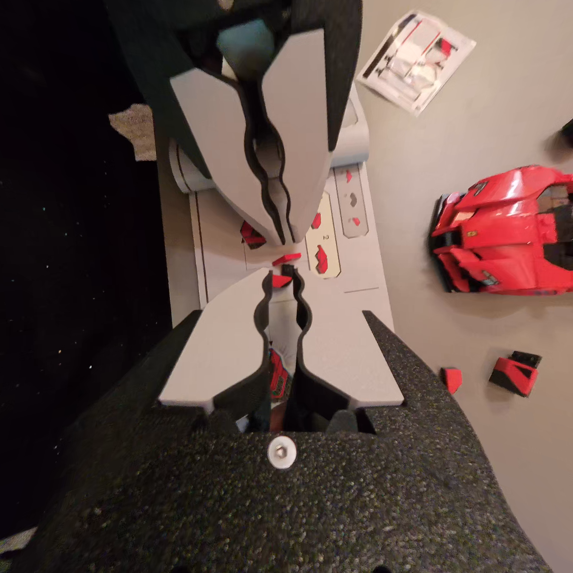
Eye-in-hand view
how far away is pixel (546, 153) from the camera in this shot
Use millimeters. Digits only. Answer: 156
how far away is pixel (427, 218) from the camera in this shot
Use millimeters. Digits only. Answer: 160
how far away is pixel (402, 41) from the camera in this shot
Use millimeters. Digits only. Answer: 172
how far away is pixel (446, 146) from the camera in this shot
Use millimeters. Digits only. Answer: 163
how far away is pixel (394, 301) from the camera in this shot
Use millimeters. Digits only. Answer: 157
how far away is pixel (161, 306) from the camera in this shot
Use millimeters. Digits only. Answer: 177
